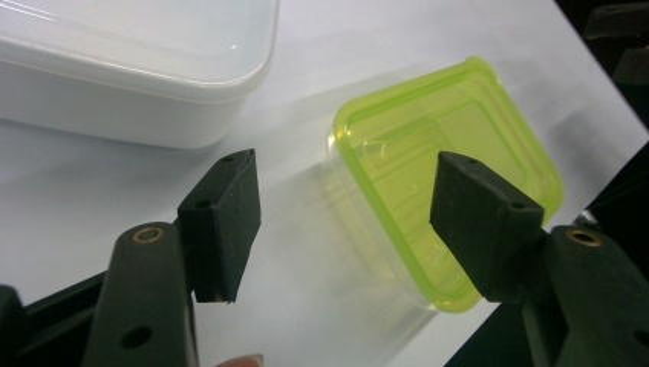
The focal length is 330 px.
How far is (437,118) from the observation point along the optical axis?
219 mm

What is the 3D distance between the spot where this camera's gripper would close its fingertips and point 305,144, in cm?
9.3

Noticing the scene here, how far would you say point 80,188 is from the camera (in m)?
0.139

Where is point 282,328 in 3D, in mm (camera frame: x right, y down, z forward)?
(-20, 68, 156)

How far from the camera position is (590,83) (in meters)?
0.422

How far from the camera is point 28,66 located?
0.325 feet

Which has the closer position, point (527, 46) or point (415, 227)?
point (415, 227)

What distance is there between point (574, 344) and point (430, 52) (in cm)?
27.7

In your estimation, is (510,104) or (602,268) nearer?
(602,268)

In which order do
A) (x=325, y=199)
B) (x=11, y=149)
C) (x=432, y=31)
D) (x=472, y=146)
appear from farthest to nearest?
(x=432, y=31)
(x=472, y=146)
(x=325, y=199)
(x=11, y=149)

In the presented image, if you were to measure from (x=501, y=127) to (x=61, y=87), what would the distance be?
0.768ft

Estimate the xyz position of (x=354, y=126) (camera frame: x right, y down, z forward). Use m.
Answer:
(0.015, -0.029, 0.166)

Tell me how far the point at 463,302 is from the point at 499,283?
0.070m

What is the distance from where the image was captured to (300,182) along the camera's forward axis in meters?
0.187

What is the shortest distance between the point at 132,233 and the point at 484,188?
0.280 ft

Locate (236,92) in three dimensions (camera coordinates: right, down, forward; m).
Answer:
(-0.032, -0.033, 0.121)

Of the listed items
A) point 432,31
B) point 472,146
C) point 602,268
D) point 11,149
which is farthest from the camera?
point 432,31

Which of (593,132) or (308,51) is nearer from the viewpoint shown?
(308,51)

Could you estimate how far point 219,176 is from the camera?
3.52 inches

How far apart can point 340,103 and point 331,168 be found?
50mm

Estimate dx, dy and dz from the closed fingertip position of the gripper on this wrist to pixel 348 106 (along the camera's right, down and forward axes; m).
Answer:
(0.007, -0.033, 0.052)

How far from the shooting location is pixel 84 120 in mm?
131

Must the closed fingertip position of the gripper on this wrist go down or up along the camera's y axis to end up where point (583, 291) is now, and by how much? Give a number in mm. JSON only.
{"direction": "down", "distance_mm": 23}

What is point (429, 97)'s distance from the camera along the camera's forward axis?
20.6cm

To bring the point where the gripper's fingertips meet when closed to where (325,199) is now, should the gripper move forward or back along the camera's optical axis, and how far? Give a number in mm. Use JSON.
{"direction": "forward", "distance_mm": 83}

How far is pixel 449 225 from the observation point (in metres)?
0.102

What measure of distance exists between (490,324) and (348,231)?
114mm
